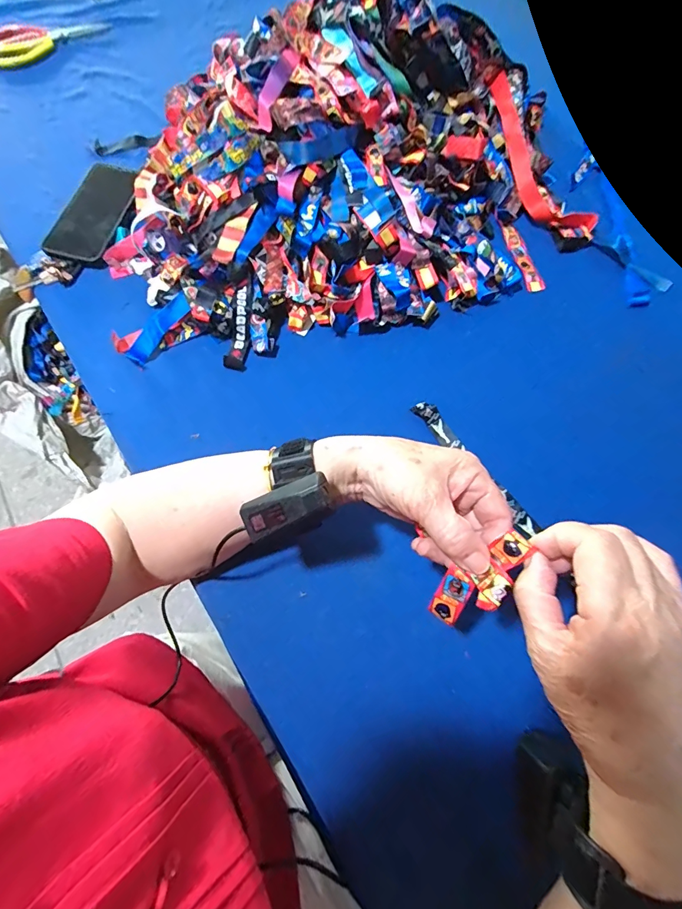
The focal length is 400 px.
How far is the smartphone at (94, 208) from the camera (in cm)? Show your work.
Edges: (124, 168), (66, 260)
Actual size across the line of sight ≈ 14.4 cm
Size in the image = √((124 − 66)² + (260 − 168)²) = 109 px
Depth = focal length × actual size ÷ size in the image = 400 × 14.4 ÷ 109 = 52.8 cm
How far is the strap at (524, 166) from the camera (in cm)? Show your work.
Edges: (489, 84), (589, 241)
Actual size across the line of sight ≈ 24.6 cm
Size in the image = √((589 − 489)² + (241 − 84)²) = 186 px
Depth = focal length × actual size ÷ size in the image = 400 × 24.6 ÷ 186 = 52.9 cm
